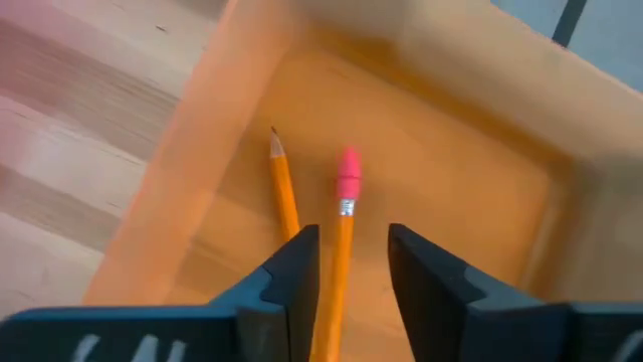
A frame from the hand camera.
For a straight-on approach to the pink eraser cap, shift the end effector 1 millimetre to the left and 3 millimetres up.
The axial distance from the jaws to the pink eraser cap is 49 millimetres.
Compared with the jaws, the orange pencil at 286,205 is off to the left.
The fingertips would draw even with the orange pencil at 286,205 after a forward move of 43 millimetres.
